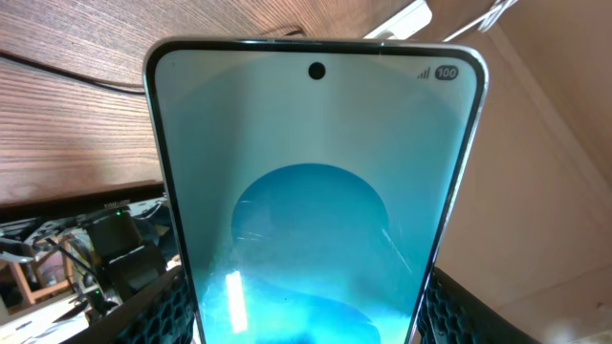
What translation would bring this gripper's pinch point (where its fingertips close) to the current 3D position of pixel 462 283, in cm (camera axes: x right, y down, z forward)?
(42.2, 26.5, 73.8)

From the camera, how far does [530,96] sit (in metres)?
0.739

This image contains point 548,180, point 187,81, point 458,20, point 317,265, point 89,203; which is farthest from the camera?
point 548,180

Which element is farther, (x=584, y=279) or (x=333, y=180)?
(x=584, y=279)

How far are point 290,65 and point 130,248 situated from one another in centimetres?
48.8

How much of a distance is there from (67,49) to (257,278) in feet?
0.705

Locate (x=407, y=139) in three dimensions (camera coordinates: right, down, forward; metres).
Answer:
(0.023, -0.008, 0.072)

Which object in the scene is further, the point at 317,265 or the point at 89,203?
the point at 89,203

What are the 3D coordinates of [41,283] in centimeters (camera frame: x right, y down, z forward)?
(-180.8, 75.4, 209.2)

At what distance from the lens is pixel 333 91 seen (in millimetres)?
68

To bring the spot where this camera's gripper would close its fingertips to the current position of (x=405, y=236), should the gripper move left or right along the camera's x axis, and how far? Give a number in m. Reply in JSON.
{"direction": "right", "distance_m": 0.028}

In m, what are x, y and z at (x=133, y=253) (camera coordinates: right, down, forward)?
(-0.256, 0.120, 0.455)

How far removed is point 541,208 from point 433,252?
87.4 cm

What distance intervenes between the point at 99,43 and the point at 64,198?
290 millimetres

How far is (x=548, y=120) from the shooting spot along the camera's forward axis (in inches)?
28.90

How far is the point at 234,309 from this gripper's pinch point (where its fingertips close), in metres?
0.023

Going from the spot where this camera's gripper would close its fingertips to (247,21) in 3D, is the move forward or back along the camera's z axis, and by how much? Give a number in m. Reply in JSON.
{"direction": "forward", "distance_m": 0.180}

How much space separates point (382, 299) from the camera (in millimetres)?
94

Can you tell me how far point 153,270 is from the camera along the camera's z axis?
44.8cm

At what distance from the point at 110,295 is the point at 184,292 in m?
0.430

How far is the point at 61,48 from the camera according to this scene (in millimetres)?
200

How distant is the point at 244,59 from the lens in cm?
6.5

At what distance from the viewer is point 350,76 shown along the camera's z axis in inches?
2.60

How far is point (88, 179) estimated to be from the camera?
393 millimetres

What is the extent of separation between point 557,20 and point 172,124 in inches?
30.14

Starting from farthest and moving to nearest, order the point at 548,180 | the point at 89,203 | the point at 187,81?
the point at 548,180, the point at 89,203, the point at 187,81

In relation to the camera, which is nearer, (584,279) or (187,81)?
(187,81)
